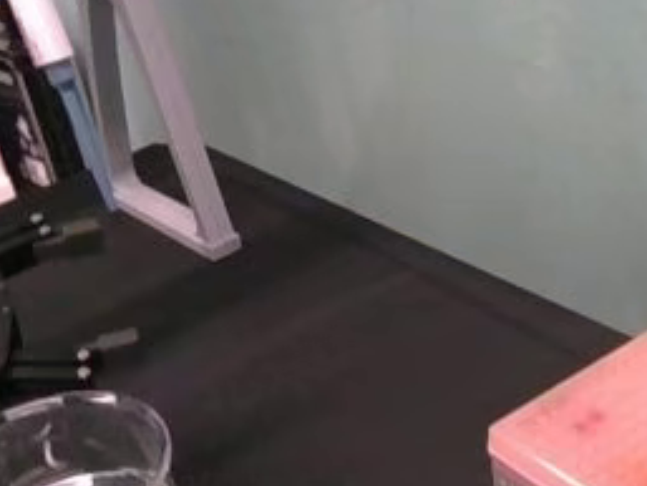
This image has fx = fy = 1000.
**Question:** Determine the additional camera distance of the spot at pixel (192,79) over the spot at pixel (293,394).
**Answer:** About 0.963 metres.

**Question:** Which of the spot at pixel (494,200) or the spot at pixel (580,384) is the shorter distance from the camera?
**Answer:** The spot at pixel (580,384).

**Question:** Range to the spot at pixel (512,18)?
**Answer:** About 0.945 metres.

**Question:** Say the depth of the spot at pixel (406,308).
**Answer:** About 0.636 metres.

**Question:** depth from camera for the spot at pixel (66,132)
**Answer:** About 1.730 metres.

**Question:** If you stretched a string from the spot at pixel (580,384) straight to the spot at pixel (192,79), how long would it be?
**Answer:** About 1.169 metres.

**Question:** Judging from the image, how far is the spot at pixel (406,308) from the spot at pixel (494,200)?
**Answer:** About 0.460 metres.

